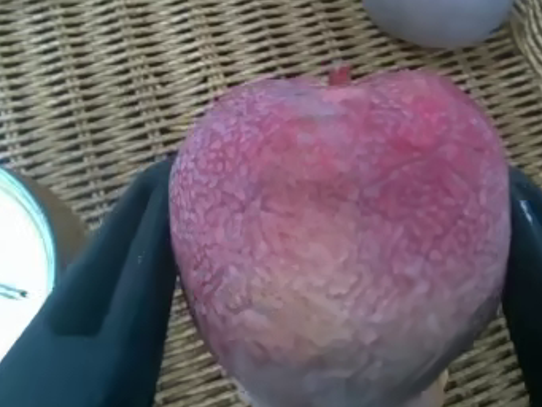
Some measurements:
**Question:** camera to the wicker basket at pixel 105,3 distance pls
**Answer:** Roughly 0.238 m.

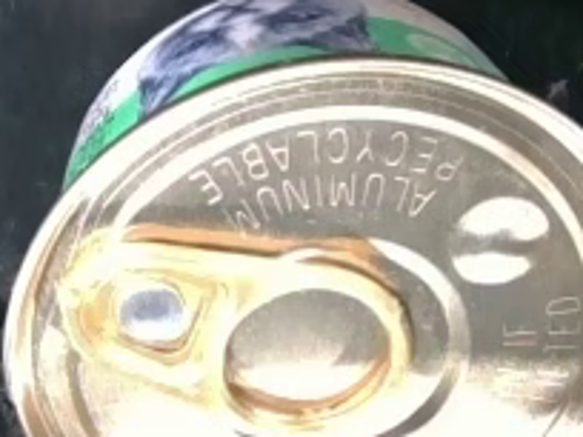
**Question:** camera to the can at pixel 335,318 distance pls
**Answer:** Roughly 0.095 m.

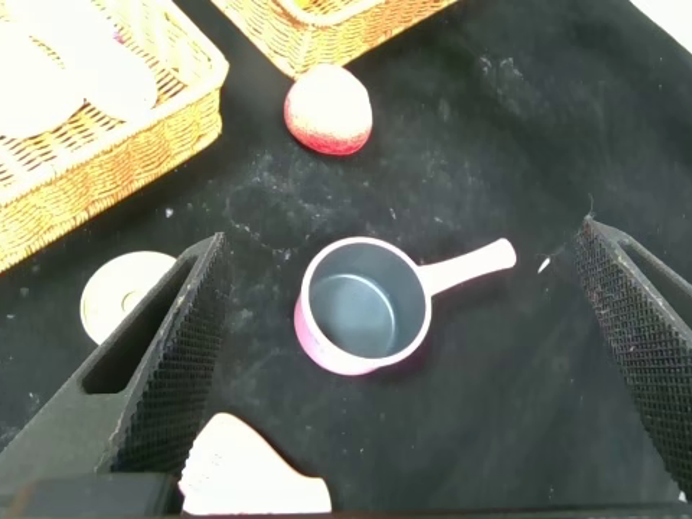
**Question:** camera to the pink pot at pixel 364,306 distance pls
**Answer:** Roughly 0.357 m.

